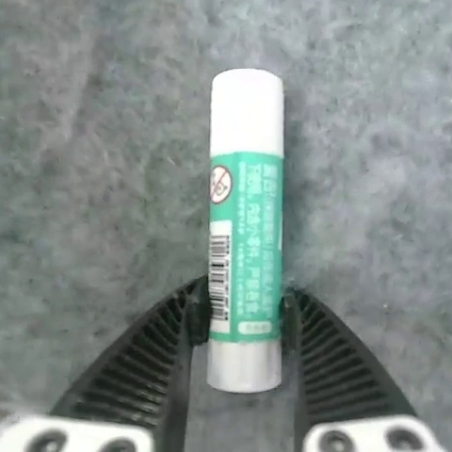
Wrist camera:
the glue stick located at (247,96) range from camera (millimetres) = 124
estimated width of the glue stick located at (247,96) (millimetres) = 21
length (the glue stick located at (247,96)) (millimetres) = 91
